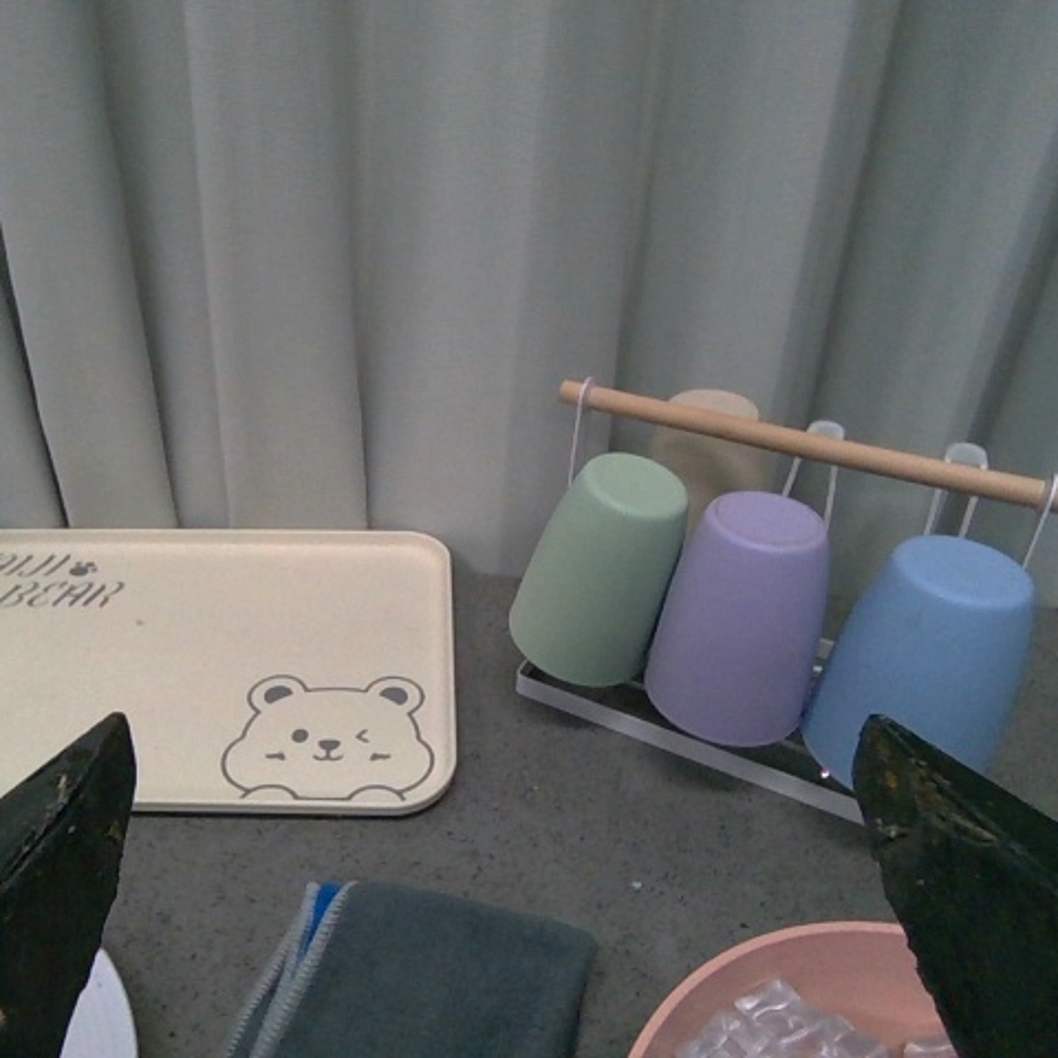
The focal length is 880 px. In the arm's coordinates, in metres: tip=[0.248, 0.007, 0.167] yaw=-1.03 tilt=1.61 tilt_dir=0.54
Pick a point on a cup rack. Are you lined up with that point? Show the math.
Cup rack: pixel (823, 448)
Spot straight below the gripper: below the image
Gap right in the image ~ 0.199 m
Gap up in the image ~ 0.331 m
Image right, in the arm's axes = (cos(yaw), sin(yaw)) = (cos(-1.03), sin(-1.03)) = (0.515, -0.857)
Image up, in the arm's axes = (-sin(yaw), cos(yaw)) = (0.857, 0.515)
Move = gap right * image right + gap up * image up = 0.199 * (0.515, -0.857) + 0.331 * (0.857, 0.515) = (0.386, 0.000) m
New position = tip + move = (0.248, 0.007) + (0.386, 0.000) = (0.634, 0.007) m
Length of the move = sqrt(0.386**2 + 0.000**2) = 0.386 m
Lined up (within 0.02 m)? 0.386 >= 0.02, so no
